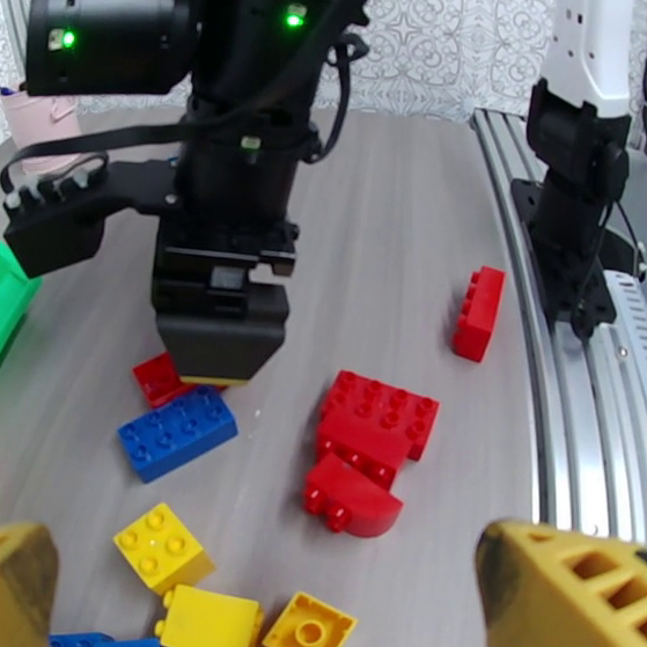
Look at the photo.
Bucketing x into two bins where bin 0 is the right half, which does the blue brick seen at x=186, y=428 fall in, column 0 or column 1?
column 1
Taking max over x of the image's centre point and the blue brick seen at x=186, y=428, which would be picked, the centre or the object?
the centre
